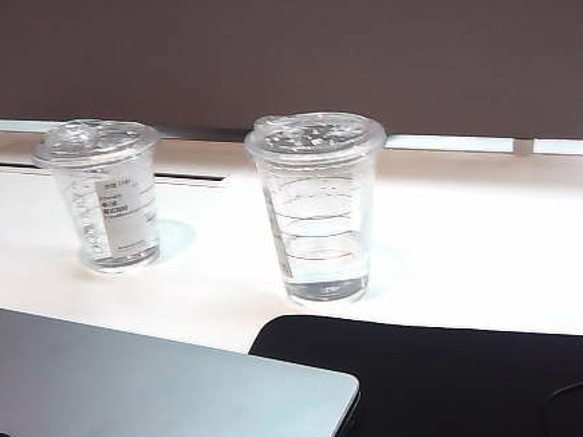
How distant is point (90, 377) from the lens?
13.88 inches

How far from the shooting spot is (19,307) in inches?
18.86

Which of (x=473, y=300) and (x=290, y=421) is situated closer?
(x=290, y=421)

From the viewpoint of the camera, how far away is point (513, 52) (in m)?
0.623

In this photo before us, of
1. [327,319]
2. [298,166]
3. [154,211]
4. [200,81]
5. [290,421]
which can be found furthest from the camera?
[200,81]

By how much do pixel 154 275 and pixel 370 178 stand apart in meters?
0.206

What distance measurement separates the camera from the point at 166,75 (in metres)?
0.789

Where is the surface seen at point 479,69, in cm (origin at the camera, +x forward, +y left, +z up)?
(64.4, -20.0, 15.9)

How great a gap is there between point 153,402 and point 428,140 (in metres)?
0.529

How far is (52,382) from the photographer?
352mm

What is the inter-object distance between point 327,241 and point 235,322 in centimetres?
8.8

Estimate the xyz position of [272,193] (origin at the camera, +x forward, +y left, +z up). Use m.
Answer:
(0.404, 0.012, 0.016)

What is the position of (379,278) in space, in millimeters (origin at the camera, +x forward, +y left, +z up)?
(468, -69, -46)

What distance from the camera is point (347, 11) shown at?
665 millimetres

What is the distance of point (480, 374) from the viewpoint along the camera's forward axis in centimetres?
34.8

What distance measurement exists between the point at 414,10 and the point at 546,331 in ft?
1.275

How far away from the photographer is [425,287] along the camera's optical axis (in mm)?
449

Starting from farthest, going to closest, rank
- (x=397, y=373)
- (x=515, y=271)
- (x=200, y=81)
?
(x=200, y=81), (x=515, y=271), (x=397, y=373)

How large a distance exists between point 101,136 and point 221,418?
10.79 inches

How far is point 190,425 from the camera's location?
1.009ft

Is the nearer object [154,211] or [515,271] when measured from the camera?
[515,271]

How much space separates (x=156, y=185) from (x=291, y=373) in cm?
40.9
